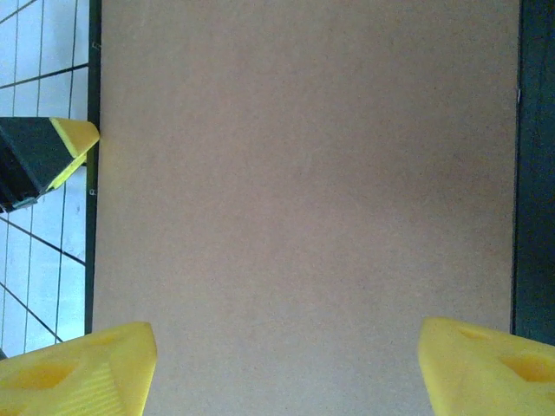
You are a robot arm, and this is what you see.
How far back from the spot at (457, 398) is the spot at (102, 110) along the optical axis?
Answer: By about 23.4 centimeters.
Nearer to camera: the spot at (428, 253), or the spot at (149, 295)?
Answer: Looks like the spot at (428, 253).
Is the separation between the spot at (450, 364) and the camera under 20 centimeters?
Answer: yes
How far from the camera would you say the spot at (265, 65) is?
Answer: Approximately 19.1 centimeters.
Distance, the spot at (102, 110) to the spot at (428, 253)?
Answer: Somewhere around 29.9 centimeters.
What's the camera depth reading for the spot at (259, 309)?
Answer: Maybe 19.4 centimeters.
